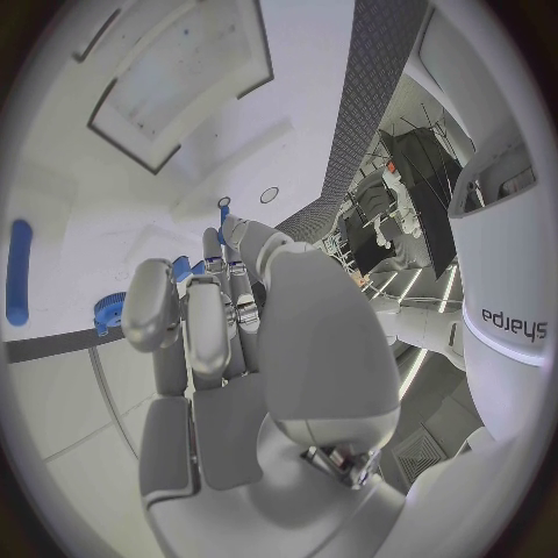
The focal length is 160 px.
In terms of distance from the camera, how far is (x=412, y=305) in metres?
0.36

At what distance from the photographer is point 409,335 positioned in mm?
346
